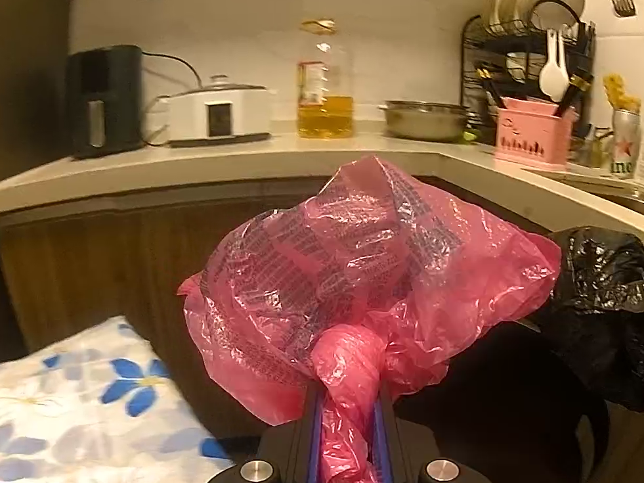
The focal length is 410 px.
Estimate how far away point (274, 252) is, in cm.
12.9
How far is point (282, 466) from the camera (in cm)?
7.9
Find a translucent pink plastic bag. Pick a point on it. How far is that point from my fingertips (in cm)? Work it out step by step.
Where the fingertips would meet: at (347, 401), depth ≈ 13.1 cm
Translucent pink plastic bag: at (377, 278), depth ≈ 12.2 cm
Ahead = object depth − fingertip depth = 12.2 − 13.1 = -0.9 cm
Right of the fingertips ≈ 0.9 cm
Down from the fingertips ≈ -4.0 cm
Total distance = √(ahead² + right² + down²) = √((-0.9)² + 0.9² + (-4.0)²) = 4.2 cm
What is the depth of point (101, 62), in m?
0.786
